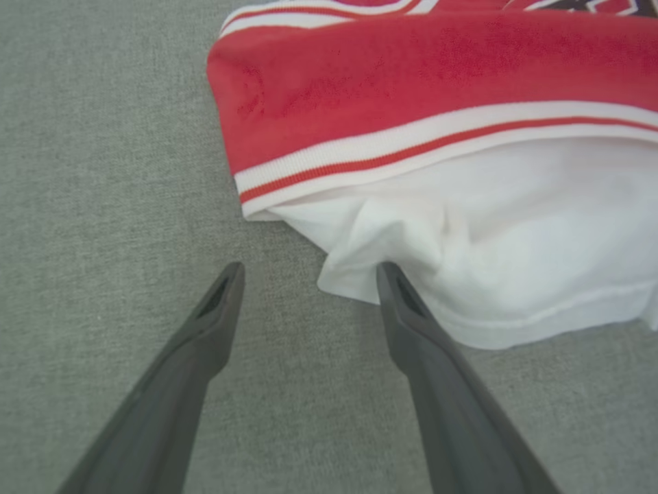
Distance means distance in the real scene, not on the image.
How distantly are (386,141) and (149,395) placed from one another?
0.298 feet

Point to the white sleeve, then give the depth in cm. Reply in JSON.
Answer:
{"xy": [521, 240], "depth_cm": 9.1}

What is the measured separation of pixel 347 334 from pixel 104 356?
7.5 cm

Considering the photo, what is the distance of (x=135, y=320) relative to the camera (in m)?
0.102

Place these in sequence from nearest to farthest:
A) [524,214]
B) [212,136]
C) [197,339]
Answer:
[197,339] → [524,214] → [212,136]

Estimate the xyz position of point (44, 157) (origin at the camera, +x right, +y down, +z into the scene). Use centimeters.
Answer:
(-10.5, -3.3, 11.4)

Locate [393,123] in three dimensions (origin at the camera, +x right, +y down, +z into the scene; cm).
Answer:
(2.0, -3.9, 10.6)

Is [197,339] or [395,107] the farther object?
[395,107]

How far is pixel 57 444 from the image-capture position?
3.67 inches

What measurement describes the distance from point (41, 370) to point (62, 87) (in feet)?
0.354

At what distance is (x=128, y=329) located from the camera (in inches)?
3.97

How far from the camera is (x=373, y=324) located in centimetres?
10.6

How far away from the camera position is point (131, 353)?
0.100 metres

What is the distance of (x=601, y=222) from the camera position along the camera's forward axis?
92 millimetres

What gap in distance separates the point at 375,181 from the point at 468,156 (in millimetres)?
30

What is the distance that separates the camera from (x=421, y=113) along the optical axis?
10.7cm

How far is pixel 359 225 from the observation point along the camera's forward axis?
9.4 cm
